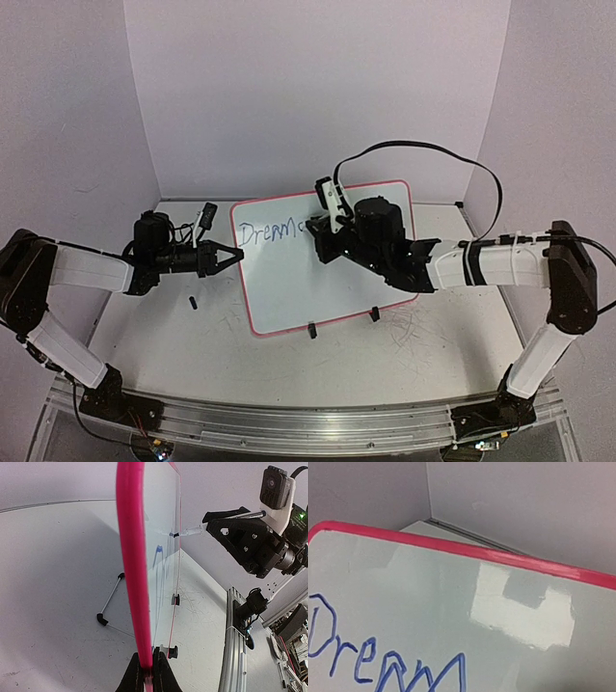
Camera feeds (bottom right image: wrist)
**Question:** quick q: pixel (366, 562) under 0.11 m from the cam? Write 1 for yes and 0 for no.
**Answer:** 0

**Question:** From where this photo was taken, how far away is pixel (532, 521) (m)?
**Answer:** Looks like 0.599 m.

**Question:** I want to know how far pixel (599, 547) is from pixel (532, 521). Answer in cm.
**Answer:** About 14.8 cm, straight-line.

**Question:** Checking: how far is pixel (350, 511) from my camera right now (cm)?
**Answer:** It's roughly 63.5 cm from the lens.

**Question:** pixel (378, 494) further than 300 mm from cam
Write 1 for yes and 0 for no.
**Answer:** 1

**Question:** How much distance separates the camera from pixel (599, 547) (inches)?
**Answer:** The depth is 20.4 in.

